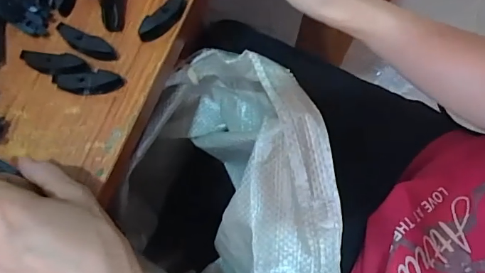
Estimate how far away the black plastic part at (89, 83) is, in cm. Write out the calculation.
Opposite edges: (57, 87), (123, 78)
Real size ≈ 5.2 cm
Apparent size = √((123 - 57)² + (87 - 78)²) = 67 px
Focal length ≈ 410 px
Distance from the camera = focal length × real size / apparent size = 410 × 5.2 / 67 = 31.8 cm
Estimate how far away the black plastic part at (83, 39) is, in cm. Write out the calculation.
Opposite edges: (58, 31), (118, 55)
Real size ≈ 5.3 cm
Apparent size = √((118 - 58)² + (55 - 31)²) = 65 px
Distance from the camera = focal length × real size / apparent size = 410 × 5.3 / 65 = 33.4 cm
